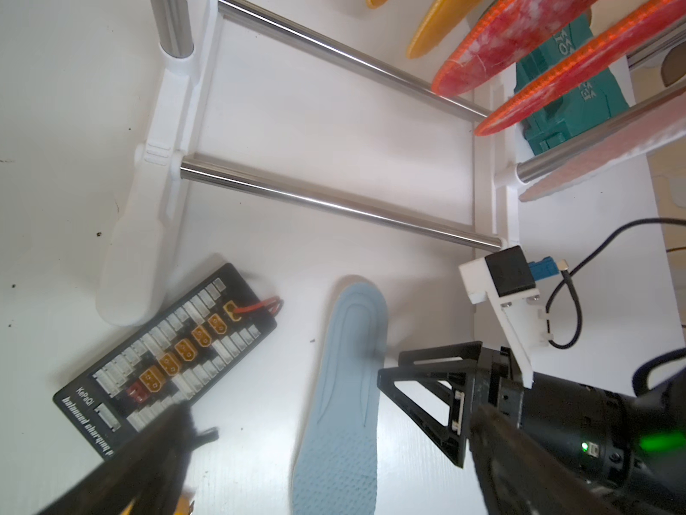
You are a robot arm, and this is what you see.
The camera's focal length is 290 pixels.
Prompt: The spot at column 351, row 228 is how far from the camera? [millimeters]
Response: 309 mm

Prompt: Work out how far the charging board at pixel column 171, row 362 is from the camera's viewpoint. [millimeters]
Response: 209 mm

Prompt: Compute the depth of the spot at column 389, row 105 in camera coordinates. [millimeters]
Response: 356 mm

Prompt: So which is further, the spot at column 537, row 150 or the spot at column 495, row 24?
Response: The spot at column 537, row 150

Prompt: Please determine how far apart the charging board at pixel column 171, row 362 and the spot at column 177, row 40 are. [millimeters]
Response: 219 mm

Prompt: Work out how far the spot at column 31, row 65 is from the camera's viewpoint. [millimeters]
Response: 220 mm

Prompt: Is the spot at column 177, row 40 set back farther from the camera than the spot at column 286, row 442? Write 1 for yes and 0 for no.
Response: 0

